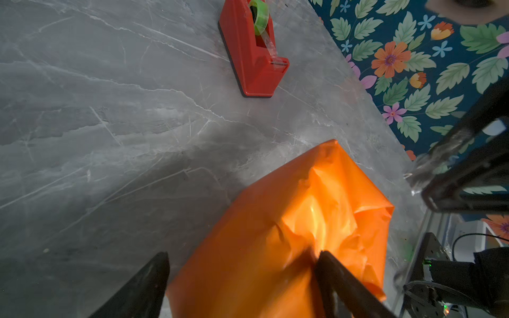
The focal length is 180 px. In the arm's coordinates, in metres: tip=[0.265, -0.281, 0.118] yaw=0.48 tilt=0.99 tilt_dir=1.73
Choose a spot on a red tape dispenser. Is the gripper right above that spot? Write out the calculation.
Red tape dispenser: pixel (246, 28)
Going straight down, the gripper lands at: (246, 259)
Offset right in the image ≈ 0.017 m
Offset up in the image ≈ 0.260 m
Image right, in the arm's axes = (cos(yaw), sin(yaw)) = (cos(0.48), sin(0.48)) = (0.887, 0.462)
Image up, in the arm's axes = (-sin(yaw), cos(yaw)) = (-0.462, 0.887)
Move = offset right · image right + offset up · image up = 0.017 · (0.887, 0.462) + 0.260 · (-0.462, 0.887) = (-0.105, 0.238) m
New position = tip + move = (0.265, -0.281) + (-0.105, 0.238) = (0.160, -0.043) m
Distance to move = √((-0.105)² + 0.238²) = 0.260 m
Lined up (within 0.02 m)? 0.260 ≥ 0.02, so no
